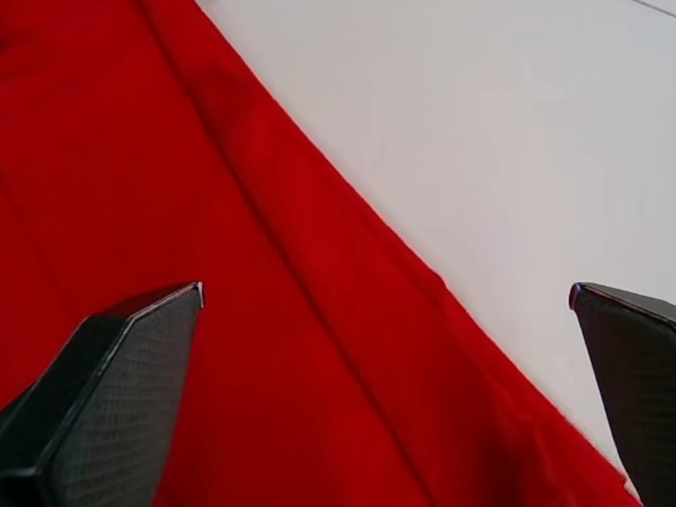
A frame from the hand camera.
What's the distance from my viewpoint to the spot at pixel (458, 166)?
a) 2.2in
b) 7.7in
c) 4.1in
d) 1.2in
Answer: b
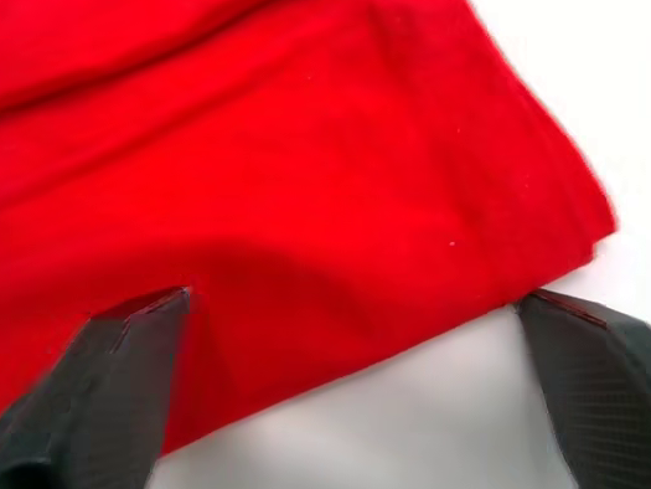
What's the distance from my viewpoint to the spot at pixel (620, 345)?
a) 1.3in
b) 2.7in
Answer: b
